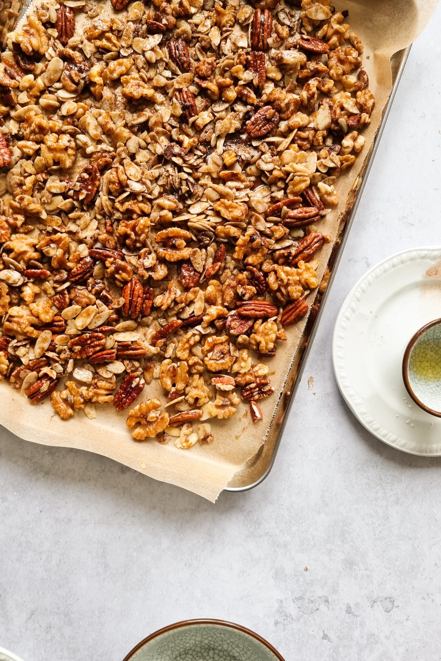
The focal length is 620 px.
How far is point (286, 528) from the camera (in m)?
0.477
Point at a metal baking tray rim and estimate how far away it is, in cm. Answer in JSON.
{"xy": [323, 302], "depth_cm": 44.8}
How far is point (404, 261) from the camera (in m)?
0.461
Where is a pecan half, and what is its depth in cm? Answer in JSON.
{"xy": [136, 299], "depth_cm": 44.9}
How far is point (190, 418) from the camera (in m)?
0.450
